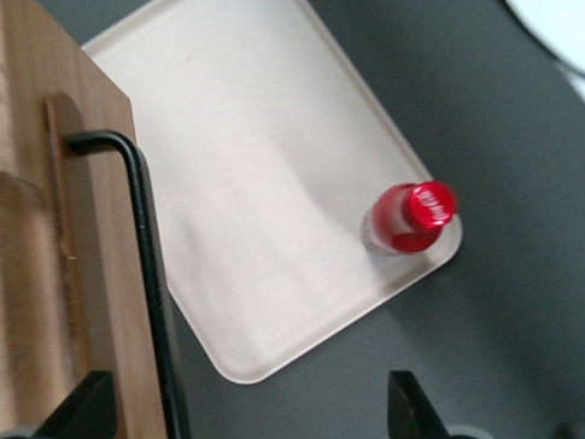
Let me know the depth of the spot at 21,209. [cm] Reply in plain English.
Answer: Around 16.1 cm.
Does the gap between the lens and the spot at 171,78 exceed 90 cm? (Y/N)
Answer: N.
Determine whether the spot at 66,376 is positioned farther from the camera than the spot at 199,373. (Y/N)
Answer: N.
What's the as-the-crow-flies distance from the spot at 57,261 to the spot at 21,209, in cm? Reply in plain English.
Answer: About 2.3 cm apart.
